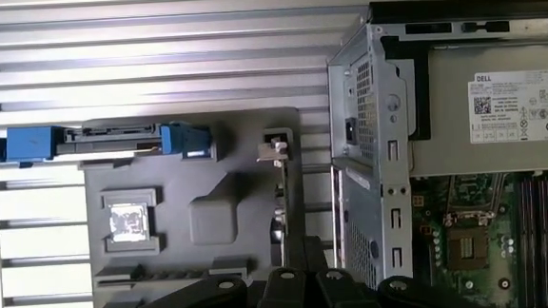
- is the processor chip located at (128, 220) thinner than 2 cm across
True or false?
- false
